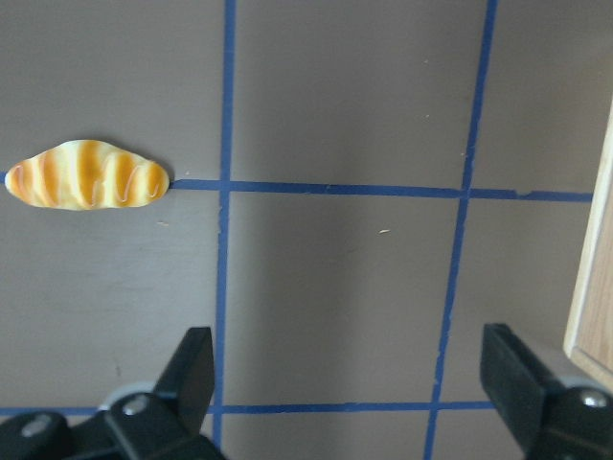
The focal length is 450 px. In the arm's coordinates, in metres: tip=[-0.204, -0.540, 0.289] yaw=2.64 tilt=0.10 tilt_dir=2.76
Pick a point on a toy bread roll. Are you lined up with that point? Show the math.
Toy bread roll: at (79, 174)
Going straight down, the gripper lands at: (303, 212)
Offset right in the image ≈ -0.190 m
Offset up in the image ≈ 0.044 m
Image right, in the arm's axes = (cos(yaw), sin(yaw)) = (cos(2.64), sin(2.64)) = (-0.877, 0.481)
Image up, in the arm's axes = (-sin(yaw), cos(yaw)) = (-0.481, -0.877)
Move = offset right × image right + offset up × image up = -0.190 × (-0.877, 0.481) + 0.044 × (-0.481, -0.877) = (0.145, -0.130) m
Goal = tip + move = (-0.204, -0.540) + (0.145, -0.130) = (-0.059, -0.670) m
Distance to move = √(0.145² + (-0.130)²) = 0.195 m
Lined up (within 0.02 m)? 0.195 ≥ 0.02, so no
